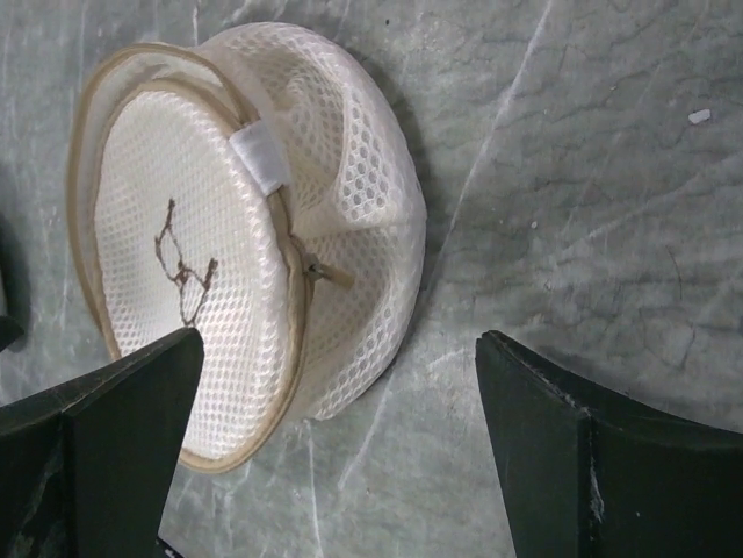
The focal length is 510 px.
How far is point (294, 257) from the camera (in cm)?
16.4
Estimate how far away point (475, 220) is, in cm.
16.2
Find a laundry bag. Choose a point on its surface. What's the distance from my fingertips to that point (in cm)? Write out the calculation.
Where the fingertips would meet: at (339, 340), depth ≈ 14.9 cm
Laundry bag: at (245, 204), depth ≈ 16.4 cm
Forward = object depth - fingertip depth = 16.4 - 14.9 = 1.5 cm
Right of the fingertips ≈ -3.1 cm
Down from the fingertips ≈ -4.2 cm
Distance = √(forward² + right² + down²) = √(1.5² + (-3.1)² + (-4.2)²) = 5.4 cm
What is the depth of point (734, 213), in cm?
12.0
